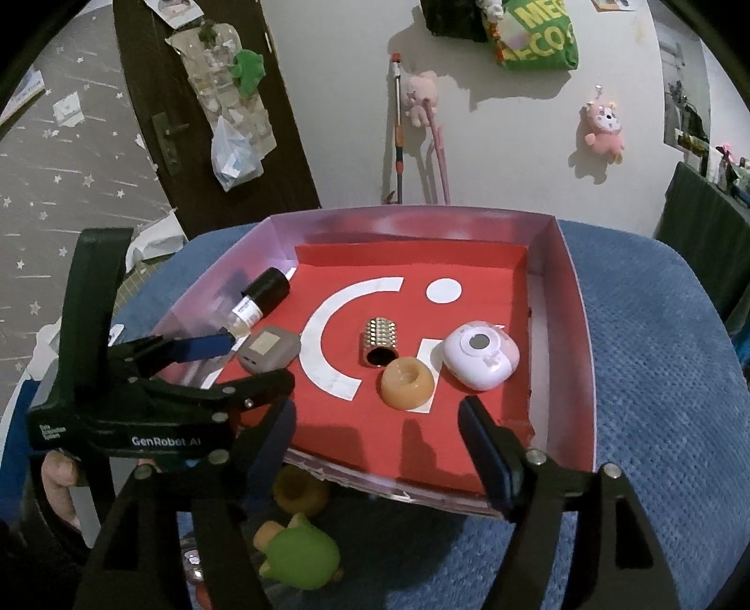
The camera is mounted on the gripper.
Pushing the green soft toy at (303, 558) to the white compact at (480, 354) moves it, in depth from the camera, farther
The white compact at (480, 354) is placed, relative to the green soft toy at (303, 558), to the right in this shot.
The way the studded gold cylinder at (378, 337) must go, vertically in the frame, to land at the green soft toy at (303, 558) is down.
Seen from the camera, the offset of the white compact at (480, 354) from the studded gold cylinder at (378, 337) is 63 millimeters right, 10 millimeters down and 36 millimeters back.
